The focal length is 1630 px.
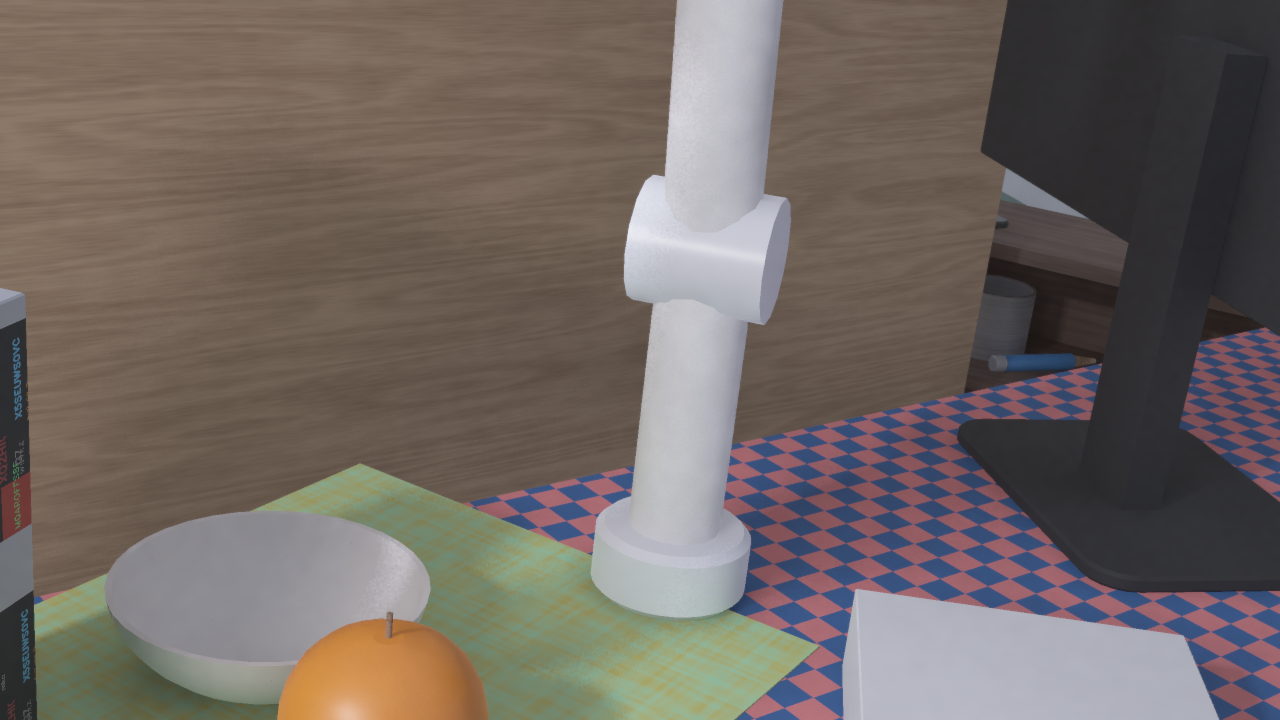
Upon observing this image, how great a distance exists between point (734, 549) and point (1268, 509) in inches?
14.94

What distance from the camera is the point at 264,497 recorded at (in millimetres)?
1219

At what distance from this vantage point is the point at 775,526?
91.3 cm

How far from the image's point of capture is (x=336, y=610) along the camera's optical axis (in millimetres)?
759

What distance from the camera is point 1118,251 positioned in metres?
1.757

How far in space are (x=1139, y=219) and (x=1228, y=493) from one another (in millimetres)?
186

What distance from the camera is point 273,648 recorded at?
730mm

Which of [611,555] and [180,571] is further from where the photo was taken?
[611,555]

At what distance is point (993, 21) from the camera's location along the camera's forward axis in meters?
1.536

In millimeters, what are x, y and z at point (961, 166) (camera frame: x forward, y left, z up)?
(1579, -312, 188)

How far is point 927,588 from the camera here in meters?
0.862

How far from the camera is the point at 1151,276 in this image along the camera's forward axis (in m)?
0.933

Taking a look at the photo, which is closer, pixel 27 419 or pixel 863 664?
pixel 27 419

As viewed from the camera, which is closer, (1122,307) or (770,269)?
(770,269)

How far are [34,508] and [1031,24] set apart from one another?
76.6cm

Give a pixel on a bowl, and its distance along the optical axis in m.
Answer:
(255, 596), 0.762 m

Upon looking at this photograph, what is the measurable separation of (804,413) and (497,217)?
0.434 metres

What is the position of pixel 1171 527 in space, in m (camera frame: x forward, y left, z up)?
(0.944, -0.308, -0.097)
